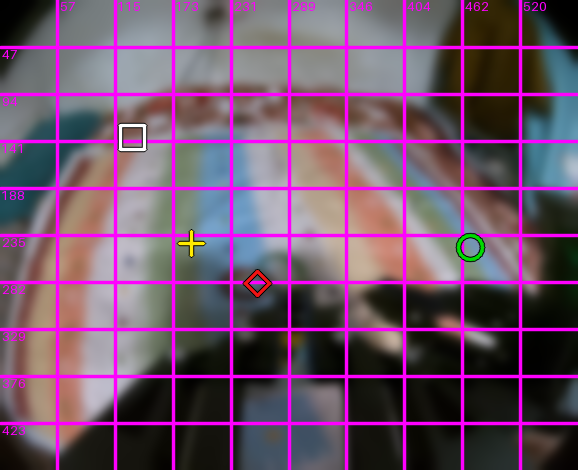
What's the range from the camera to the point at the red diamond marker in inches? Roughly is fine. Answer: The distance between the camera and the point at the red diamond marker comes out to 13 inches.
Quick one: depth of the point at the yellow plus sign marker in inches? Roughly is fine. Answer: The distance between the camera and the point at the yellow plus sign marker comes out to 14 inches.
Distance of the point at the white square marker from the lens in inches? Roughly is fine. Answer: Seen from the camera, the point at the white square marker lies at a depth of 22 inches.
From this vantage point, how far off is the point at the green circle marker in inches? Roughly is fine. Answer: The point at the green circle marker lies at roughly 18 inches from the camera.
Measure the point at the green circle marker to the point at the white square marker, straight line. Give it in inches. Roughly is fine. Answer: The segment joining the point at the green circle marker and the point at the white square marker has a length of 43 inches.
